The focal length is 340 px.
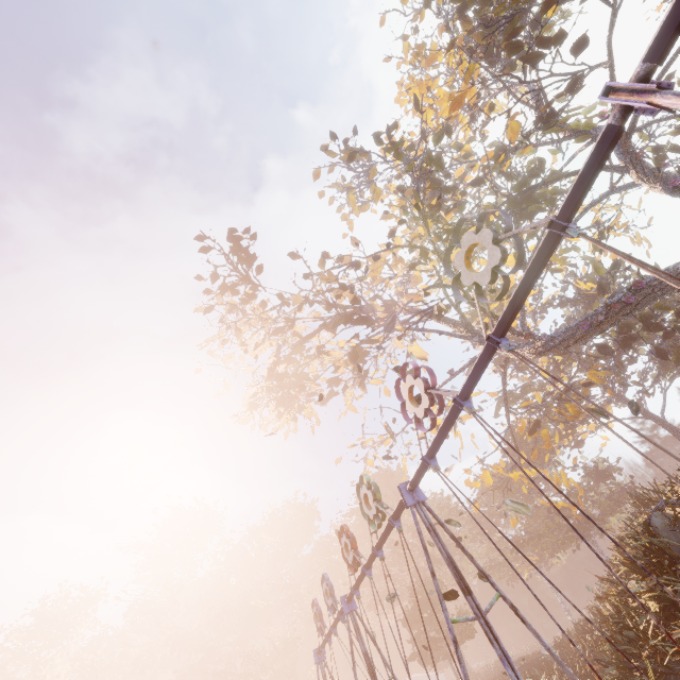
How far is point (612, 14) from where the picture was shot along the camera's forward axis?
38.5 feet

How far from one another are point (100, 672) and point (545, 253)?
69.5 meters

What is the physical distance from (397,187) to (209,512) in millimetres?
69129

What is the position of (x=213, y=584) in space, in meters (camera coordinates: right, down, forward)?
(-21.30, 41.08, 57.03)

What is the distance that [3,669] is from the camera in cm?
4291

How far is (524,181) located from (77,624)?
72.9 m

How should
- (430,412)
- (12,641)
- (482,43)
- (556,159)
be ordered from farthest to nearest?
(12,641)
(556,159)
(482,43)
(430,412)

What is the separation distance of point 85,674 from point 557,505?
6042cm

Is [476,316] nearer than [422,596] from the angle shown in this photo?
No

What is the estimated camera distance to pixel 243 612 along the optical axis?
5016cm

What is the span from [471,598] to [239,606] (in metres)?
58.7

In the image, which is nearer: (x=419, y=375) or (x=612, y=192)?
(x=419, y=375)

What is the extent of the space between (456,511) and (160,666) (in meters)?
48.5

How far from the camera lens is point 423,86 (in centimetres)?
2094

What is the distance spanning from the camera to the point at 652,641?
331 inches

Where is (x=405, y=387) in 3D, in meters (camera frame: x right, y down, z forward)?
(1.14, 0.83, 5.95)

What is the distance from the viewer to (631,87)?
2645mm

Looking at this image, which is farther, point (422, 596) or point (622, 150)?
point (422, 596)

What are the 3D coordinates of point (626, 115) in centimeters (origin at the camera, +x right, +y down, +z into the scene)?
(233, -183, 276)

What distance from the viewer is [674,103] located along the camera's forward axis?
7.79ft

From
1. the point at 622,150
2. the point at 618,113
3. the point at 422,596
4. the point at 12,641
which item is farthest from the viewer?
the point at 12,641

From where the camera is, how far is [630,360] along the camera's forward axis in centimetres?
3166

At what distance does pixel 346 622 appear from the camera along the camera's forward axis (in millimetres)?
9391
